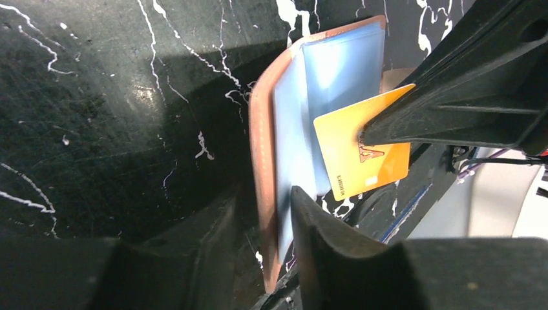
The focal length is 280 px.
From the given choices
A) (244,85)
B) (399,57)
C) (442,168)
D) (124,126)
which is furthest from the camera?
(442,168)

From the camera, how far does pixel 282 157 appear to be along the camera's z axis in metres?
0.122

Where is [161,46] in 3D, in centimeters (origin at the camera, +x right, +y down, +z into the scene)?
(-4.1, -4.3, 10.7)

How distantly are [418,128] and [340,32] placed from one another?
6.9 centimetres

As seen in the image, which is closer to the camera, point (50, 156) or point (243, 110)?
point (50, 156)

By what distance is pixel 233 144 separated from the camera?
0.144m

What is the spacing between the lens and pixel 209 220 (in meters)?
0.094

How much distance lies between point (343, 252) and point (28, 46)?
4.19 inches

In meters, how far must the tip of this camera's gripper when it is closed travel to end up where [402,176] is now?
0.107

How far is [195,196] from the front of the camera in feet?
0.457

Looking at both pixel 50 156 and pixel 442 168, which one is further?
pixel 442 168

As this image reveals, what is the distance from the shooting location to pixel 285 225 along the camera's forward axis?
140 mm

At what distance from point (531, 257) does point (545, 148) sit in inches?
6.05

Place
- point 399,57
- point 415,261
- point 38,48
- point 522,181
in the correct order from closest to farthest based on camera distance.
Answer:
point 415,261 → point 38,48 → point 399,57 → point 522,181

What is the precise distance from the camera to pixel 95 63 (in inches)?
3.75

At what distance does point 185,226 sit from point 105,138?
0.158 feet

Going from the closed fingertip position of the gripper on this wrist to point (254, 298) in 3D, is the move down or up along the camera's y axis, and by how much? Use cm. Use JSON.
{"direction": "down", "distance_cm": 8.4}

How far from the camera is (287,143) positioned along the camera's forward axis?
5.01 inches

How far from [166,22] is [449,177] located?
449 millimetres

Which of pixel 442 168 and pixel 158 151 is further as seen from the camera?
pixel 442 168

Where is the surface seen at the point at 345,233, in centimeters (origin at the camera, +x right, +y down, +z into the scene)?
(2.3, 2.3, 8.3)

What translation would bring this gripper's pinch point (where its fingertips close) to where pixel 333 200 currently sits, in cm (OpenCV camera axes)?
(5.4, 1.7, 7.5)

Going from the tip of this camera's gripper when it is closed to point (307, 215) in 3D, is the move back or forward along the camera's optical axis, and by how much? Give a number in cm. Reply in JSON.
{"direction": "back", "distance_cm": 4.9}

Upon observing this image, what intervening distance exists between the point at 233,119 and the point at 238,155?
0.020 meters

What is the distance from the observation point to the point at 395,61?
0.720 feet

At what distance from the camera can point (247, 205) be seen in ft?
0.542

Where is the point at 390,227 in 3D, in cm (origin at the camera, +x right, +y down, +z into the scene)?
(14.6, 8.4, 33.3)
